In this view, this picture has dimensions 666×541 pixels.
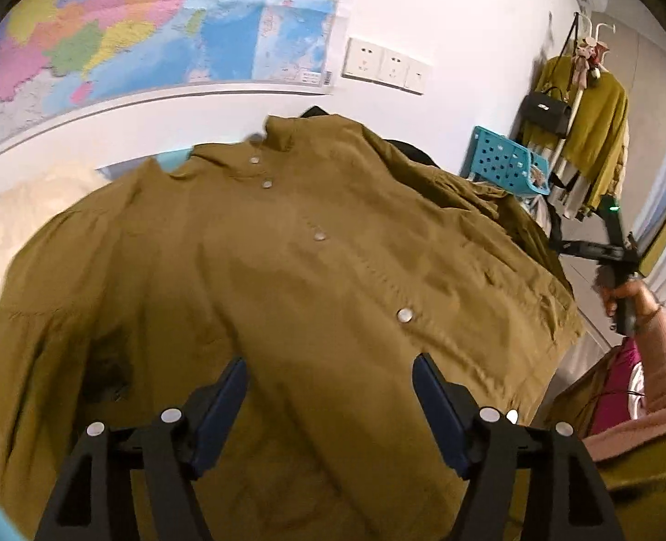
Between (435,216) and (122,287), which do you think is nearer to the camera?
(122,287)

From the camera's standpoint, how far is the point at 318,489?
12.6cm

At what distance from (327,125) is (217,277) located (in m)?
0.322

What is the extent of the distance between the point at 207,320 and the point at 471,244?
342 mm

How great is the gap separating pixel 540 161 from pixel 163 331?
1.268 metres

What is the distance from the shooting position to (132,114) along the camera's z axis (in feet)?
0.996

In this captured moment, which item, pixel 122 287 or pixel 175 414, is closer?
pixel 175 414

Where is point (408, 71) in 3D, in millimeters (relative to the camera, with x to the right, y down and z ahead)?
(179, -472, 527)

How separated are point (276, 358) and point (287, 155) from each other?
32.6 cm

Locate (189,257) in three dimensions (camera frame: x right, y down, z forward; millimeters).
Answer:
(-135, -14, 242)

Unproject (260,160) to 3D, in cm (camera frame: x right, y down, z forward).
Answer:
(-11.0, -17.1, 40.2)

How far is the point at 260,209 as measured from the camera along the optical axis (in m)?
0.331

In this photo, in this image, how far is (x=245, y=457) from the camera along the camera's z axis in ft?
0.449

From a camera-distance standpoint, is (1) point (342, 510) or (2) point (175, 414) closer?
(2) point (175, 414)

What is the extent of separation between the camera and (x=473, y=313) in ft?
0.867

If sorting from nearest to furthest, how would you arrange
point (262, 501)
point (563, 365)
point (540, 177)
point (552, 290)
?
point (262, 501) < point (552, 290) < point (540, 177) < point (563, 365)

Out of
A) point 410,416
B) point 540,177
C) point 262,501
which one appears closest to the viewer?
point 262,501

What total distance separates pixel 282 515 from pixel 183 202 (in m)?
0.341

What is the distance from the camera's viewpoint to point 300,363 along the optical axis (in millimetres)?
196

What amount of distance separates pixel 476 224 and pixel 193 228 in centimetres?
38.2

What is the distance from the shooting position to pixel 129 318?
0.178 meters

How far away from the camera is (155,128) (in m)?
0.345

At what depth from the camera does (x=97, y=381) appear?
0.147 metres
